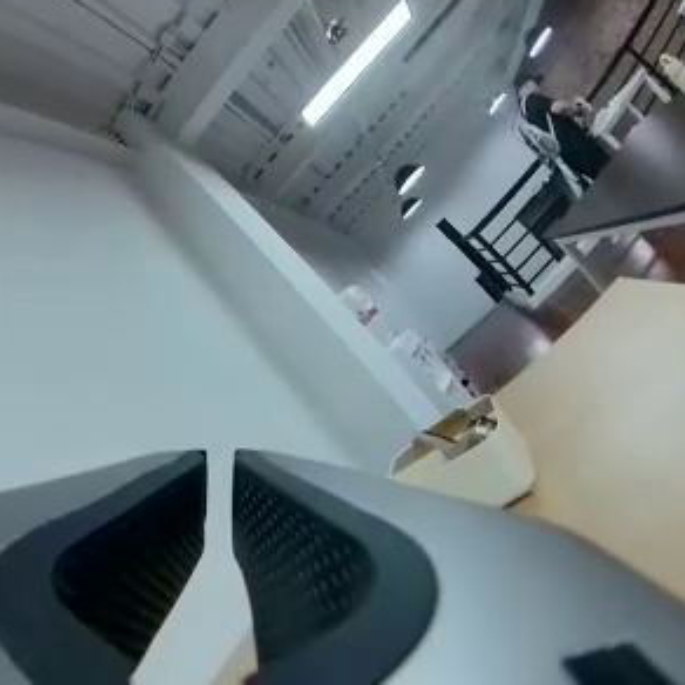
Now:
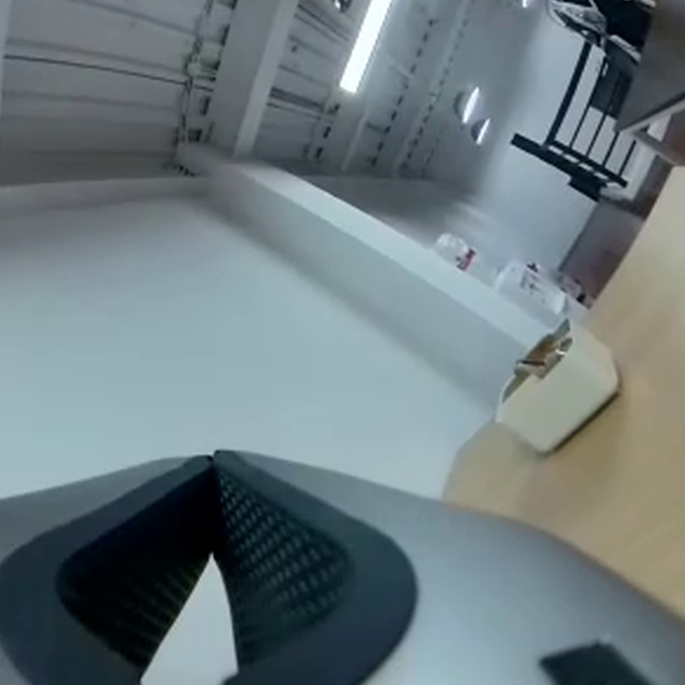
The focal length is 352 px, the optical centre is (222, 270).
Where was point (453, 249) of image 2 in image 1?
[358, 303]
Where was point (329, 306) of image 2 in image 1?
[223, 321]
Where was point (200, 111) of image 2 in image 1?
[157, 85]
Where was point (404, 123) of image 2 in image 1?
[345, 176]
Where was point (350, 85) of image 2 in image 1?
[310, 118]
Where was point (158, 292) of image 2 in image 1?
[42, 250]
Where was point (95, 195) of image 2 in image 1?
[12, 128]
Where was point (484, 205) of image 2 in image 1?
[391, 275]
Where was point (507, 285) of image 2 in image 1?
[400, 350]
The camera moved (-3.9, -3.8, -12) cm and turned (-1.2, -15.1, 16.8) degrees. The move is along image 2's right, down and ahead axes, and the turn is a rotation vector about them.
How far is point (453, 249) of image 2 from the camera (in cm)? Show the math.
Same point in image 1: (358, 303)
Lens distortion: too large to triangulate
Depth by eye ≈ 182.2 cm
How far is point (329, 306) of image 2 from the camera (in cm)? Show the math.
Same point in image 1: (223, 321)
Lens distortion: small
With the camera's turn undone = (223, 321) rotated by (1.2, 15.1, -16.8) degrees = (331, 299)
Parallax in y = 299 - 306 = -7 px, too small to triangulate
Depth by eye ≈ 142.5 cm
